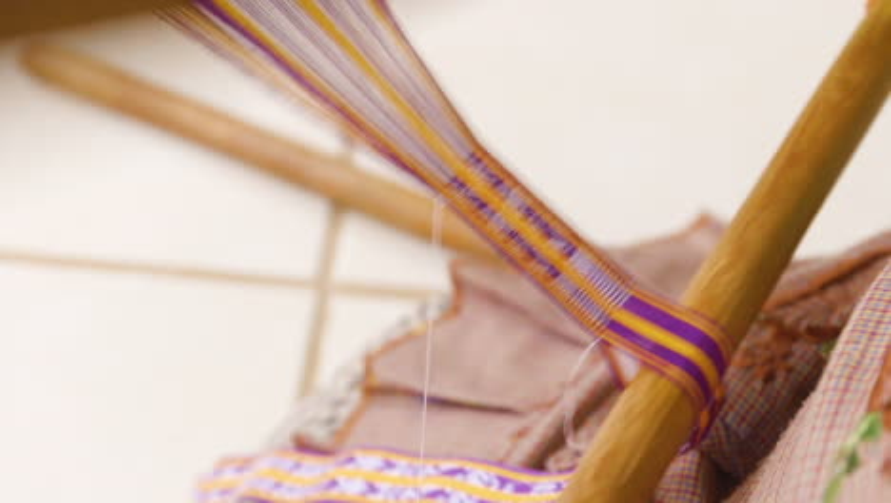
What width must the gripper clear to close on the wooden dowel at (248,143)?
[1] 2.5 cm
[2] 4.7 cm
1

how far the wooden dowel at (248,143) from the folded cloth at (507,362)
[1] 70.6 cm
[2] 32.9 cm
[3] 151.3 cm
2

Of the two, the folded cloth at (507,362) and the wooden dowel at (248,143), which one is farther back?
[1] the wooden dowel
[2] the folded cloth
1

